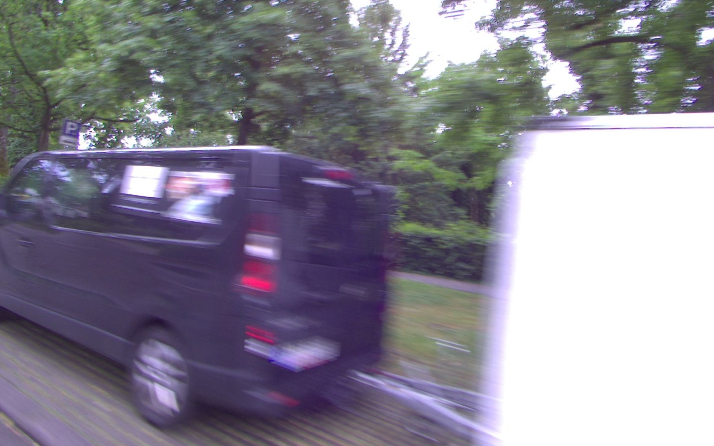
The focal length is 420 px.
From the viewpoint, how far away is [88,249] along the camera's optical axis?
11.5 ft

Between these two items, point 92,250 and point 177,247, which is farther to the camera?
point 92,250

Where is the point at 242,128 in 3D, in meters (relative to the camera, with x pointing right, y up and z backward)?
(-2.81, 2.25, -10.51)

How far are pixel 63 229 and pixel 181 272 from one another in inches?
69.5

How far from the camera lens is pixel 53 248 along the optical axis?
3788 millimetres

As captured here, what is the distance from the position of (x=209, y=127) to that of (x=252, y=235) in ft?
36.6

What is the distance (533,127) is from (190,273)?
2167 millimetres

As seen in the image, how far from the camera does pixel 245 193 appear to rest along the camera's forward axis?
252 cm

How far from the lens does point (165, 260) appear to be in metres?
2.82

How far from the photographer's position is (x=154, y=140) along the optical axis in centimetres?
3530

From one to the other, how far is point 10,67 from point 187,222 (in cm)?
1415

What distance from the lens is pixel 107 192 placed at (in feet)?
11.1

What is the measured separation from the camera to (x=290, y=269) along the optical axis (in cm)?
264

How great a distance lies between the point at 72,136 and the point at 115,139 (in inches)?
870

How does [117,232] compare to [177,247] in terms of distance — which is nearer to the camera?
[177,247]

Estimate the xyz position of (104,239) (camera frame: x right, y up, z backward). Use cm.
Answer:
(-199, -13, -337)

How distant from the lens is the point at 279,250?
102 inches

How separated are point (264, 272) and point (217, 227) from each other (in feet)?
1.37

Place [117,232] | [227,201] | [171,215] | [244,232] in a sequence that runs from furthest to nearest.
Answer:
[117,232] → [171,215] → [227,201] → [244,232]

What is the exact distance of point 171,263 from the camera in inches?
112

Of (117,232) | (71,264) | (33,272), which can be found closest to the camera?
(117,232)

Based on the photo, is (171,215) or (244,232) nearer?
(244,232)

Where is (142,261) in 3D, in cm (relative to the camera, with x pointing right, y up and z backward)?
(-154, -27, -303)
